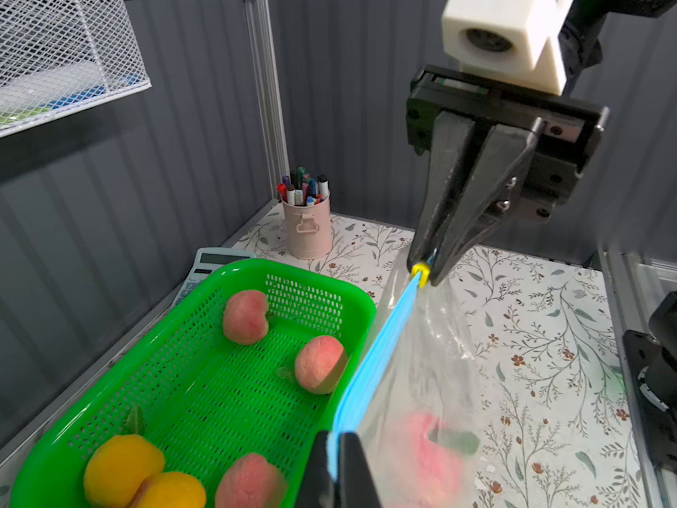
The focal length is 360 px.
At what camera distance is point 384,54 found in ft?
2.23

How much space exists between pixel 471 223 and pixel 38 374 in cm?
59.0

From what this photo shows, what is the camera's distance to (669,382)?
17.35 inches

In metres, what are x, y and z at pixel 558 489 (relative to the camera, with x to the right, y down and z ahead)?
(0.246, 0.246, 0.409)

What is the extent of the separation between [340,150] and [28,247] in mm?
580

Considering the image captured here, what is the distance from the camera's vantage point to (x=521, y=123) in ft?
0.54

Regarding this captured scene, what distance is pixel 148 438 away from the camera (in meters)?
0.45

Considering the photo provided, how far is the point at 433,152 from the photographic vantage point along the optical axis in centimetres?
17.8

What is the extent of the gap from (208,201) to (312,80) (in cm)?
32.5

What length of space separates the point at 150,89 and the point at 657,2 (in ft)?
2.01

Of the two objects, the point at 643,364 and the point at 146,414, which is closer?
the point at 146,414

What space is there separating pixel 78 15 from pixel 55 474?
42.2 cm

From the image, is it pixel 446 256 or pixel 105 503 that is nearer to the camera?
pixel 446 256

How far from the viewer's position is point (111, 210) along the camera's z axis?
54.8 cm

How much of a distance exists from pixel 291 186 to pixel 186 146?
0.20 m

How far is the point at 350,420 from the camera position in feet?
0.31

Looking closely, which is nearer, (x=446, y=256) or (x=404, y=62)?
(x=446, y=256)

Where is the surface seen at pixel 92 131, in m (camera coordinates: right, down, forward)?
(-0.340, -0.160, 0.500)

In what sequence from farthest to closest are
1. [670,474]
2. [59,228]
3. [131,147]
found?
1. [131,147]
2. [59,228]
3. [670,474]

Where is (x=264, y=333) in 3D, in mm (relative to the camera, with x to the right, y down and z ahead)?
(-110, 111, 546)

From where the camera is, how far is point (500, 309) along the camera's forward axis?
61.2 cm

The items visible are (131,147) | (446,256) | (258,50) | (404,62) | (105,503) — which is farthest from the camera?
(258,50)

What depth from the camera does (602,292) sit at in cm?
63.3
